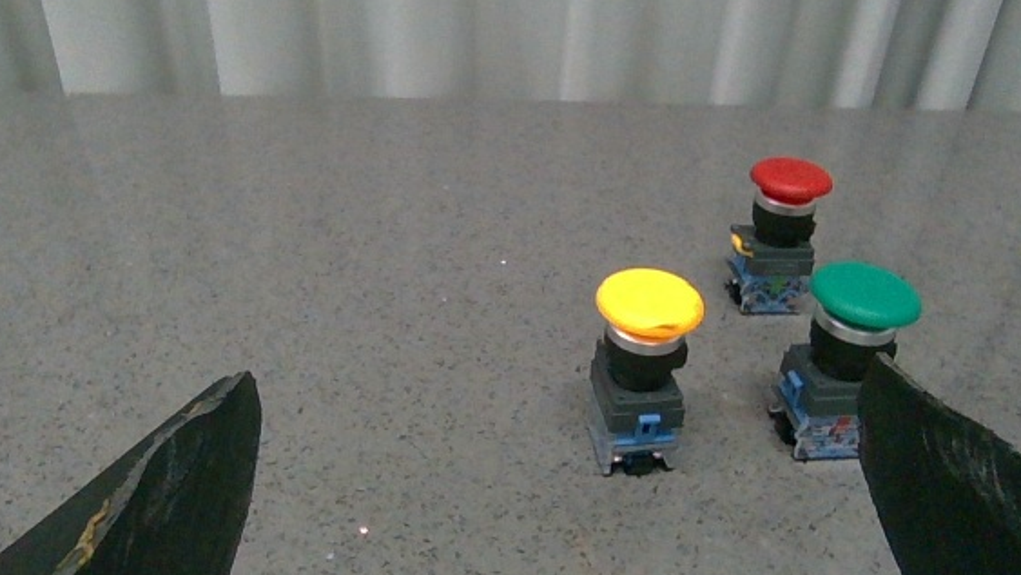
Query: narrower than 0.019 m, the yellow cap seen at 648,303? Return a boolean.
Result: false
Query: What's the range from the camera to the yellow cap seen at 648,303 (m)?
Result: ~0.259 m
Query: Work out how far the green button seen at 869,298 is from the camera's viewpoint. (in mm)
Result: ~260 mm
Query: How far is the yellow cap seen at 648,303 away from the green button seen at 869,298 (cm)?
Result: ~8.1 cm
